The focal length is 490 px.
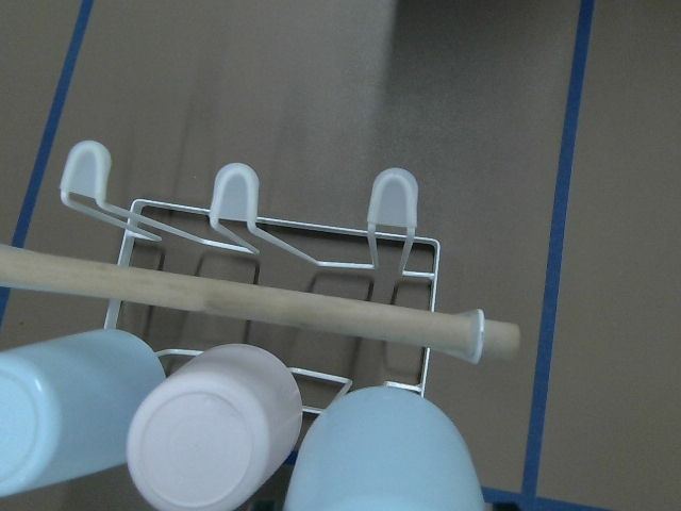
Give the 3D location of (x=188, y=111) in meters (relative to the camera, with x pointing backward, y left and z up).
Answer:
(-0.389, 0.121, 0.113)

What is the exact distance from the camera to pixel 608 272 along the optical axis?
35.4cm

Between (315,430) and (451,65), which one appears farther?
(451,65)

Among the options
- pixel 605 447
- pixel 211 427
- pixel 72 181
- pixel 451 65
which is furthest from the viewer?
pixel 451 65

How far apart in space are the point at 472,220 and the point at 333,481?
0.265 metres

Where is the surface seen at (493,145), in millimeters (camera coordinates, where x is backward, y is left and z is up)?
(-373, -115, 82)

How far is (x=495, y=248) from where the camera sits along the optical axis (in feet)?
1.183

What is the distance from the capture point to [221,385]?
0.197 metres

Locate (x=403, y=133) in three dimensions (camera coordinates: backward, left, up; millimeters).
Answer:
(-378, -48, 93)

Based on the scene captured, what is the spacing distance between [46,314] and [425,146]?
31.2cm

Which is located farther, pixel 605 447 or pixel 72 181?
pixel 605 447

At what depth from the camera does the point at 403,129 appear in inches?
14.90

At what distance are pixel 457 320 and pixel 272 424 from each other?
0.088 meters

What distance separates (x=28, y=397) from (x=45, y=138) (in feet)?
0.875

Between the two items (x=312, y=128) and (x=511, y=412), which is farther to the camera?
(x=312, y=128)

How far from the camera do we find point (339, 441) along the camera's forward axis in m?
0.152

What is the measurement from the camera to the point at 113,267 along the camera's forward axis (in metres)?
0.193

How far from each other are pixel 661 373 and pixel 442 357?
0.151 m

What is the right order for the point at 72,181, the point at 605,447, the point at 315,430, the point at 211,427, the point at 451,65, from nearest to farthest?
the point at 315,430, the point at 211,427, the point at 72,181, the point at 605,447, the point at 451,65

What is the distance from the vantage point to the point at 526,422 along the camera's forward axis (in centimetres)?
34.0

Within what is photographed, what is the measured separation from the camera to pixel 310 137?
0.381m

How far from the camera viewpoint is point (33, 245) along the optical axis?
1.237 ft

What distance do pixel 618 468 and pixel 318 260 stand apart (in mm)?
251
